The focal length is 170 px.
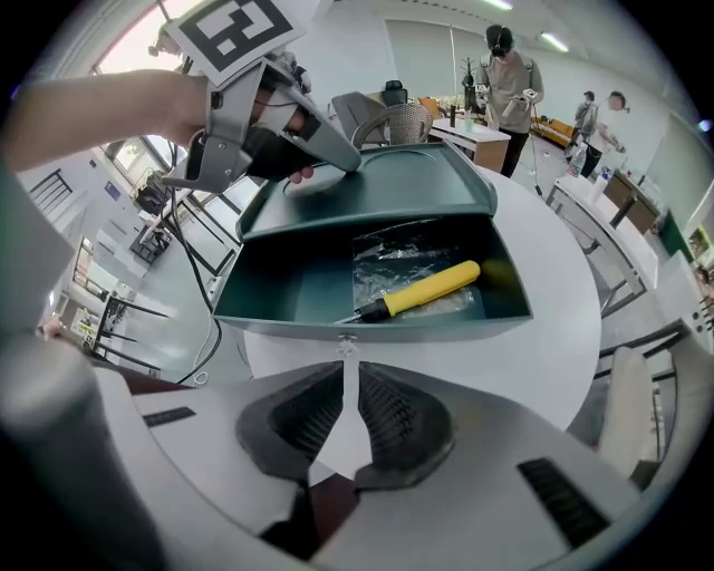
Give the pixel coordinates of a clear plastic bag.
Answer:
(402, 251)

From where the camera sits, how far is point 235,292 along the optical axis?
0.148 meters

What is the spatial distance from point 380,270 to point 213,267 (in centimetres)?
197.0

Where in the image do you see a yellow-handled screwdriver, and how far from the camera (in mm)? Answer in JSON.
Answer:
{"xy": [430, 288], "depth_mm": 142}

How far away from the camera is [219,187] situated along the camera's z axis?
112mm

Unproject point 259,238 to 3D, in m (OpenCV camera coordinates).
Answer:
(-0.094, -0.043, 0.154)

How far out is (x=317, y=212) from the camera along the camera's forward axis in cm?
14.9

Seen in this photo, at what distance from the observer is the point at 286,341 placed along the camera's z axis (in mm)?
172

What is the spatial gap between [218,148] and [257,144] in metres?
0.050

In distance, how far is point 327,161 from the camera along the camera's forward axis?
138mm

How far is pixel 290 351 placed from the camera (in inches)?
6.54

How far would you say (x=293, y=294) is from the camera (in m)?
0.194

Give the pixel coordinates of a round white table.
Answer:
(558,335)

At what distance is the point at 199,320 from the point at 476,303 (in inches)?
72.24

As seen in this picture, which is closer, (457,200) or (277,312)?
(457,200)

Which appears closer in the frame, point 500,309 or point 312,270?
point 500,309

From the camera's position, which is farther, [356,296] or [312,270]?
[312,270]

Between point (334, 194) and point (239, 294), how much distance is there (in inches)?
5.50

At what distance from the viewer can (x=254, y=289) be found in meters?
0.169

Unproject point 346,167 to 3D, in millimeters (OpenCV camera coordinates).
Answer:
(-7, -116, 155)

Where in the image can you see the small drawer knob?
(348, 348)

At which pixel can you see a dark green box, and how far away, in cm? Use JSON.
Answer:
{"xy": [413, 185], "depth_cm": 14.1}
